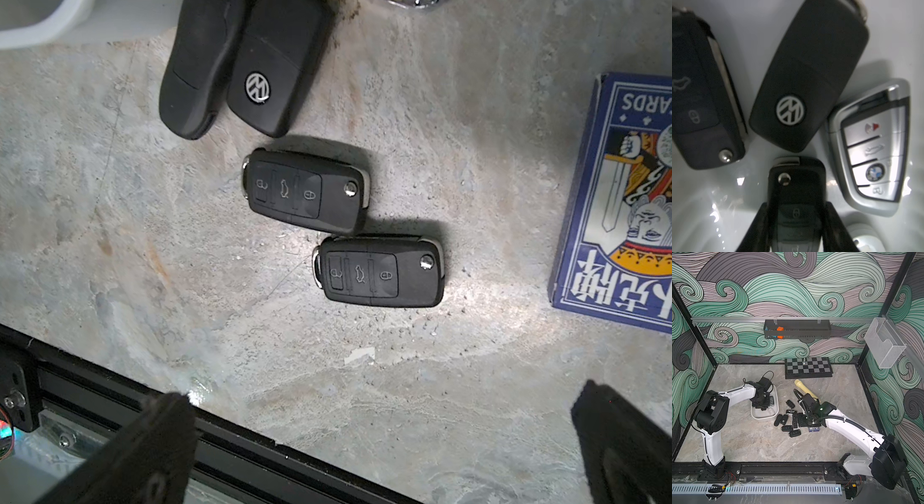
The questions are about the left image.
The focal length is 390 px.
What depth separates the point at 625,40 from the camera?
0.462 feet

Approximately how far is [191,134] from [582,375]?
0.744ft

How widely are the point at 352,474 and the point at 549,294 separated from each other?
163 mm

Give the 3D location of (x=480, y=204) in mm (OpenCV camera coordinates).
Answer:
(70, -21, 177)

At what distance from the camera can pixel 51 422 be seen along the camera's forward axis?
34.8cm

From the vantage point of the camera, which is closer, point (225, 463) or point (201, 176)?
point (201, 176)

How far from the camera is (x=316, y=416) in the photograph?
0.24 m

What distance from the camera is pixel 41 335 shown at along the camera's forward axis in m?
0.32

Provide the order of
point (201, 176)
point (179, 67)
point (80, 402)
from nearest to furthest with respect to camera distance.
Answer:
point (179, 67) → point (201, 176) → point (80, 402)

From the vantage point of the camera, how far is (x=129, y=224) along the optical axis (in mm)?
260

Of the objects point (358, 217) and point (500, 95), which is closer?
point (500, 95)

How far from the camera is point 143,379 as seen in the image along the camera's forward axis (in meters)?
0.28

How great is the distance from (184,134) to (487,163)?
0.15m

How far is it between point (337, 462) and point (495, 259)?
15.2 cm

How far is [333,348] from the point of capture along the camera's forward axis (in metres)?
0.23

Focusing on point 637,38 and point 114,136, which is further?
point 114,136

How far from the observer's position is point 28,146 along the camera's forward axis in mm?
276

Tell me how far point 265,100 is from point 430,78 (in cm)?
7.9

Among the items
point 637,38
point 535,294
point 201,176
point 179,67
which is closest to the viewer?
point 637,38

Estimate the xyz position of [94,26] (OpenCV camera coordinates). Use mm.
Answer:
(-99, -88, 174)

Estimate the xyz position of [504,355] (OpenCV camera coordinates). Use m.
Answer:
(0.086, 0.048, 0.189)

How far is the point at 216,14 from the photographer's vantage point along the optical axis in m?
0.19

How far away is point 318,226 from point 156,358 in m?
0.15
